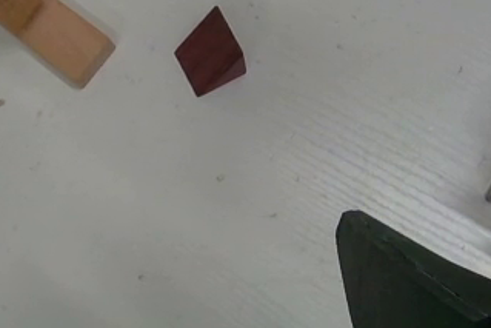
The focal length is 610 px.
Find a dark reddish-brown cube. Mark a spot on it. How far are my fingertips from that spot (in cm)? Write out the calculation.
Where the fingertips would meet: pixel (161, 228), depth: about 14.9 cm
Dark reddish-brown cube: pixel (208, 56), depth: about 30.6 cm
Forward = object depth - fingertip depth = 30.6 - 14.9 = 15.7 cm
Right of the fingertips: about 1.8 cm
Down from the fingertips: about -6.6 cm
Total distance = sqrt(forward^2 + right^2 + down^2) = sqrt(15.7^2 + 1.8^2 + (-6.6)^2) = 17.1 cm
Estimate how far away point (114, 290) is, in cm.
30.6
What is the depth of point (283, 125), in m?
0.31
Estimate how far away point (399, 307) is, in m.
0.11
